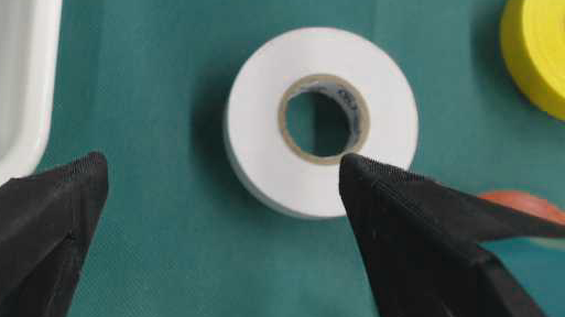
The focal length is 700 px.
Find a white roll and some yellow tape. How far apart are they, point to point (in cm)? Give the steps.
White roll: pixel (334, 63), depth ≈ 27.7 cm
Yellow tape: pixel (534, 13), depth ≈ 29.1 cm
Difference across the image ≈ 8.9 cm
Depth difference = 29.1 − 27.7 = 1.4 cm
Total distance = √(difference across the image² + depth difference²) = √(8.9² + 1.4²) = 9.0 cm
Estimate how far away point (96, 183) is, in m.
0.157
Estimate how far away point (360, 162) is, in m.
0.150
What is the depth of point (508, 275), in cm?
8.9
